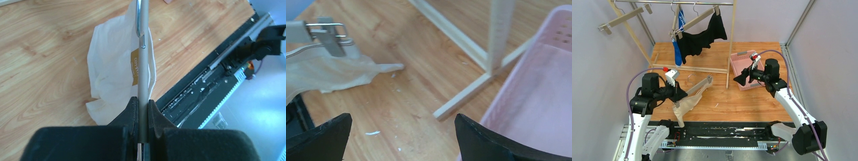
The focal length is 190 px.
[request] State the lateral offset of the pink basket at pixel (x=558, y=94) with respect to the gripper tips.
[reply] 0.252 meters right
[request] Teleop check — nudging the hand 0.2 meters forward, would it still be short of the pink basket at pixel (x=558, y=94)? Reply YES or NO.
[reply] NO
